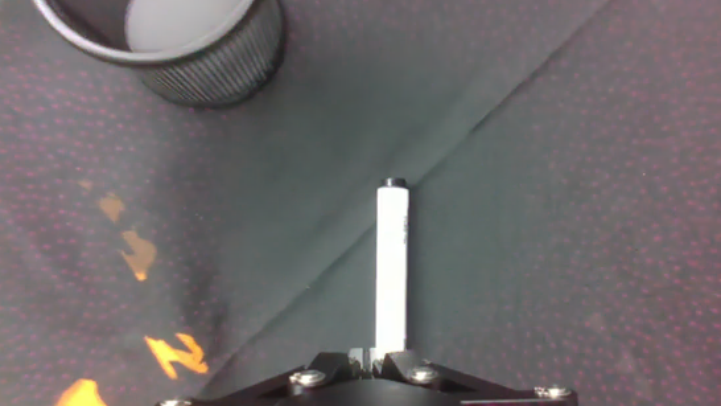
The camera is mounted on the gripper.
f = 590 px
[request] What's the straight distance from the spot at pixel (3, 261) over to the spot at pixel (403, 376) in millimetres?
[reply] 245mm
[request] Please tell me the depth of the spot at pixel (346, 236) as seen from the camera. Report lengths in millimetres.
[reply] 306mm
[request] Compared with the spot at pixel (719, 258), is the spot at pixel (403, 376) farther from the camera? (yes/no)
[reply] no
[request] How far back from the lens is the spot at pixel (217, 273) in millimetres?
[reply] 302mm
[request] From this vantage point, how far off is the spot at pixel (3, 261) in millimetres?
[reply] 299mm
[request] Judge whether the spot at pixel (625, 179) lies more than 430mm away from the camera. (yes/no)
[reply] no
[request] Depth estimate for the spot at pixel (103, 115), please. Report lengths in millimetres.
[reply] 306mm
